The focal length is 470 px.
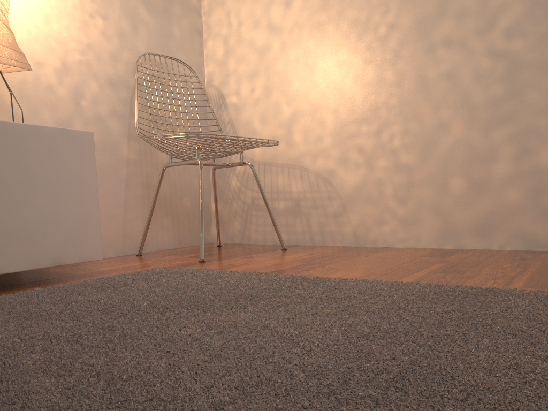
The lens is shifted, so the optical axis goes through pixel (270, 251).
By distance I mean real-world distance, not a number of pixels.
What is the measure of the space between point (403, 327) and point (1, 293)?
1.04 metres

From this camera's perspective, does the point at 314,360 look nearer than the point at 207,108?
Yes

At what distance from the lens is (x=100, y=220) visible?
1.98 meters

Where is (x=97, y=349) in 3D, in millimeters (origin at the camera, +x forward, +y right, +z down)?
(634, -232, 132)

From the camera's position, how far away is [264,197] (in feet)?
6.65

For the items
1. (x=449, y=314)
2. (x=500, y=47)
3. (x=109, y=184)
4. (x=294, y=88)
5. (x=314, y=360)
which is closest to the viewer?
(x=314, y=360)

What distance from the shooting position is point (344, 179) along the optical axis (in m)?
2.10

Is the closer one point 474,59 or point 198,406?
point 198,406

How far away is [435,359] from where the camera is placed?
55cm

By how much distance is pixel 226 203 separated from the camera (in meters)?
2.50

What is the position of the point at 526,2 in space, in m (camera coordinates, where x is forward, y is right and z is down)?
(1.64, 0.89, -0.87)

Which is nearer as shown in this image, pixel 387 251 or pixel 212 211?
pixel 387 251

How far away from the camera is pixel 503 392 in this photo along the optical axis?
45 centimetres

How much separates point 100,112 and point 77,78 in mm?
151

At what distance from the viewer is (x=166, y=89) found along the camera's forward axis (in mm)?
2141

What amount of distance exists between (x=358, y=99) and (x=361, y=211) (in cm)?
48

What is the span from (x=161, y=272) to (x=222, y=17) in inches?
63.7

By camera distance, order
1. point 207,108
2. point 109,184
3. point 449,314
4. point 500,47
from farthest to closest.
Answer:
point 207,108, point 109,184, point 500,47, point 449,314

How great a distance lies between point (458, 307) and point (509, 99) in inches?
48.7

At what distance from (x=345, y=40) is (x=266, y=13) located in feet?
1.50

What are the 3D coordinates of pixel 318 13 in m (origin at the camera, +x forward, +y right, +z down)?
(2.09, 0.21, -1.05)

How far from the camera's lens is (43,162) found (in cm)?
130

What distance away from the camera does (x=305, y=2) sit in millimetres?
2117
